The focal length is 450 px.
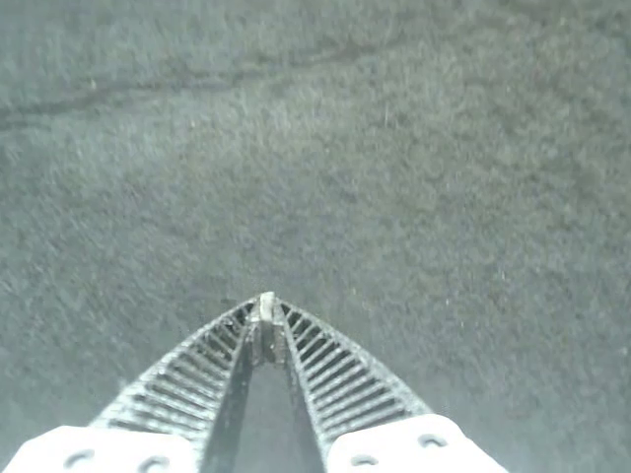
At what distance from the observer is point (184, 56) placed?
161 millimetres

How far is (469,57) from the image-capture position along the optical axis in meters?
0.154

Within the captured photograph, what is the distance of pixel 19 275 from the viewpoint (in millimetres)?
148

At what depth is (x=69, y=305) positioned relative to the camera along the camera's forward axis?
0.476ft

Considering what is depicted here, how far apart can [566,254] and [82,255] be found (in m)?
0.154

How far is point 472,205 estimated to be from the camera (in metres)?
0.143

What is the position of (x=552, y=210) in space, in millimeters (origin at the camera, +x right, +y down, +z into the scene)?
(77, -6, 142)

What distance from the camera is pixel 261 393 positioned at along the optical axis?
0.136m

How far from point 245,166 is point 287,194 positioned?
0.017m

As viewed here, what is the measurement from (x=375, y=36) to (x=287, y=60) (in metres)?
0.032

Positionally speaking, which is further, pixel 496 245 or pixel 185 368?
pixel 496 245

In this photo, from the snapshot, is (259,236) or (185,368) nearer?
(185,368)

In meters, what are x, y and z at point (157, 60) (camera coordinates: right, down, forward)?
(-0.054, -0.061, 0.162)

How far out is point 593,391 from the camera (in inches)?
5.16

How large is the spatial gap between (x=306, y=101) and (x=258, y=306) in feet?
0.253

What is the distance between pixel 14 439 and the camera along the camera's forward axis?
0.138 metres

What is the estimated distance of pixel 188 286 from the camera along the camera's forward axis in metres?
0.144

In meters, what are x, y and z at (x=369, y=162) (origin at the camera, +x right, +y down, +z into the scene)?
(0.021, -0.023, 0.148)

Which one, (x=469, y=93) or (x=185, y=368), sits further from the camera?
(x=469, y=93)

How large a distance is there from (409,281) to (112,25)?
14.1cm

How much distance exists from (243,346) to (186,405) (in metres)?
0.022
